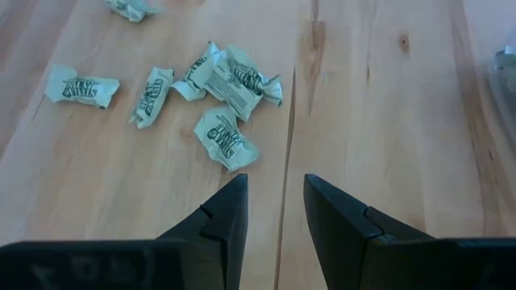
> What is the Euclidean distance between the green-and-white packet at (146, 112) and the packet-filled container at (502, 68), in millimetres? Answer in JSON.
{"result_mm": 251}
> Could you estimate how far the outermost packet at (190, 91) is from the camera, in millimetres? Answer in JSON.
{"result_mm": 196}
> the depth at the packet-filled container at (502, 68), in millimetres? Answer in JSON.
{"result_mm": 177}
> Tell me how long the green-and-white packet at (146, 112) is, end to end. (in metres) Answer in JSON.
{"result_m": 0.051}
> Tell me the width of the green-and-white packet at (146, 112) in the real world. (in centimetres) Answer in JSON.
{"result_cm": 1.7}
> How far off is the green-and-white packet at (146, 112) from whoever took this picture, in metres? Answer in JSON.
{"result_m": 0.193}
